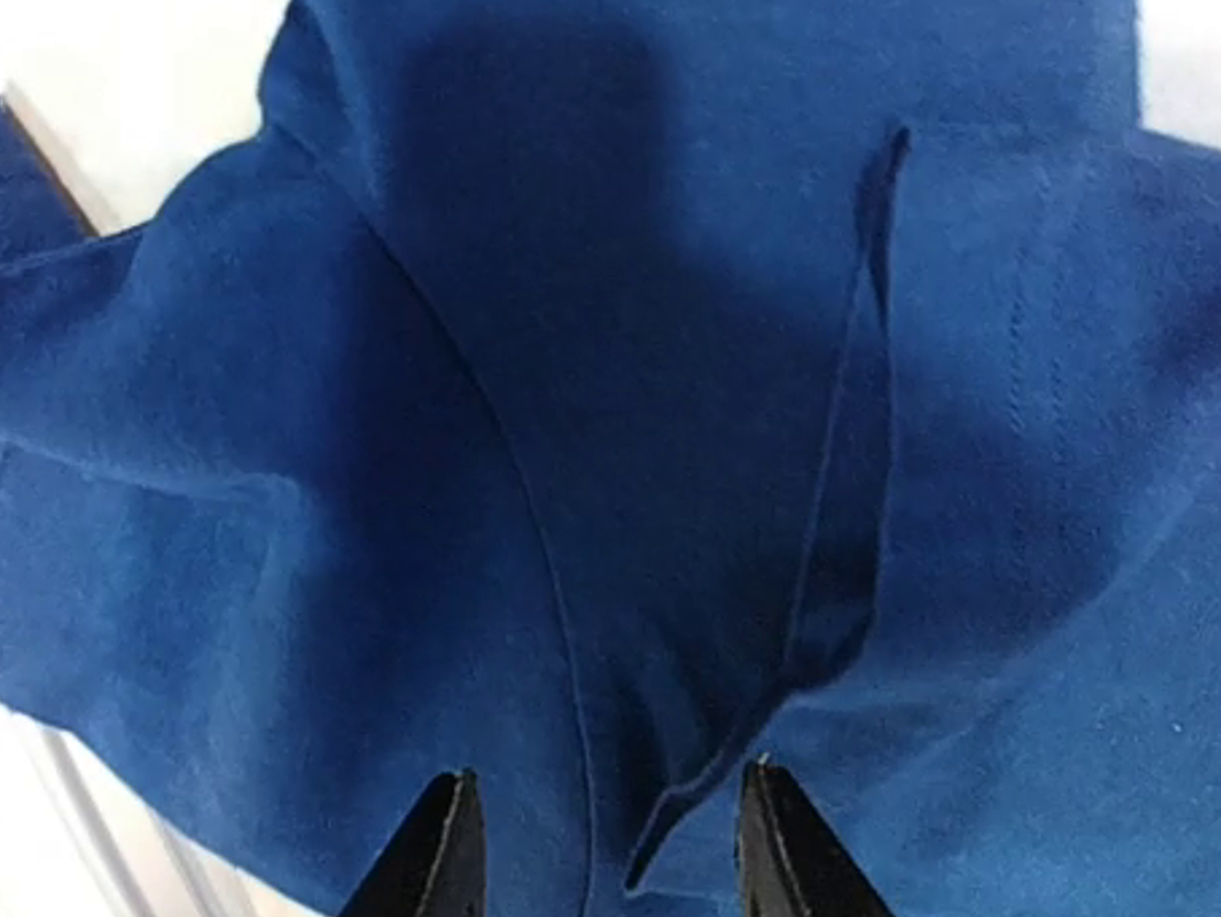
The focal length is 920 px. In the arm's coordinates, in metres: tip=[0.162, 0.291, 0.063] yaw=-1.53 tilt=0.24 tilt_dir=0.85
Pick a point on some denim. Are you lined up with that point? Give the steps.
Denim: pixel (697, 345)
Spot straight below the gripper: (663, 585)
Gap right in the picture ≈ 0.005 m
Gap up in the picture ≈ 0.040 m
Picture right, in the arm's axes = (cos(yaw), sin(yaw)) = (cos(-1.53), sin(-1.53)) = (0.041, -0.999)
Picture up, in the arm's axes = (-sin(yaw), cos(yaw)) = (0.999, 0.041)
Move = gap right × picture right + gap up × picture up = 0.005 × (0.041, -0.999) + 0.040 × (0.999, 0.041) = (0.040, -0.003) m
Target = tip + move = (0.162, 0.291) + (0.040, -0.003) = (0.202, 0.288) m
Distance to move = √(0.040² + (-0.003)²) = 0.040 m
Lined up (within 0.02 m)? 0.040 ≥ 0.02, so no
